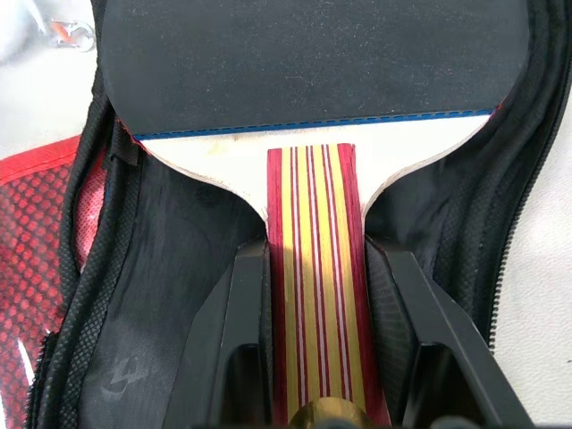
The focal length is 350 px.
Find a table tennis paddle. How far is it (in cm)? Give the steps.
Pixel: (313, 180)
Endpoints: (314, 129), (333, 396)
Span in the image = sqrt((333 - 314)^2 + (396 - 129)^2) = 268 px
Physical span: about 7.3 cm
Distance from the camera = focal length * physical span / span in the image = 350 * 7.3 / 268 = 9.5 cm
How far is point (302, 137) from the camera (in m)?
0.11
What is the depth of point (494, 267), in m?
0.11
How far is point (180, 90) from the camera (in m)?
0.12
